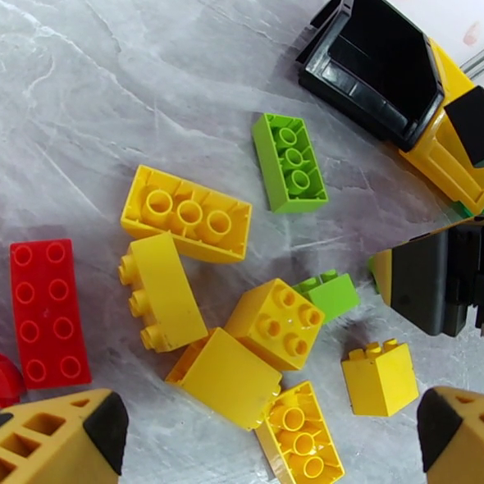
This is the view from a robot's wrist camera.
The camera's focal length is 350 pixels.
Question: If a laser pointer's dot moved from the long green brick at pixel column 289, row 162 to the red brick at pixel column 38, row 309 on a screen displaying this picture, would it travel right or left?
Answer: Left.

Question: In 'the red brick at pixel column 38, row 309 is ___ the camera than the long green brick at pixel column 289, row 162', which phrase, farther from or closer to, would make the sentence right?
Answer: Closer to.

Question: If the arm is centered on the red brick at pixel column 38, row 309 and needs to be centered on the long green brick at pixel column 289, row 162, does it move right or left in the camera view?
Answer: Right.

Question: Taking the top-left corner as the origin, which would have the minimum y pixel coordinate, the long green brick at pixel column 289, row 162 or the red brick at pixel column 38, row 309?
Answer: The long green brick.

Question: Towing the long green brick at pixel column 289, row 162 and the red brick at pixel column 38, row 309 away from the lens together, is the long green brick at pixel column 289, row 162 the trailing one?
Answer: No.

